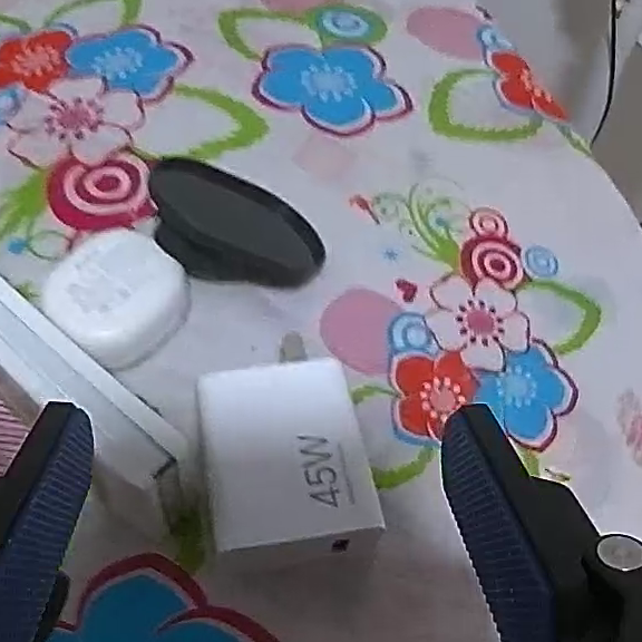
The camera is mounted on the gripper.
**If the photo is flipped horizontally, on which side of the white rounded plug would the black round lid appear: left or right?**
Left

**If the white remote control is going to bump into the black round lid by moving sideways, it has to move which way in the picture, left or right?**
Right

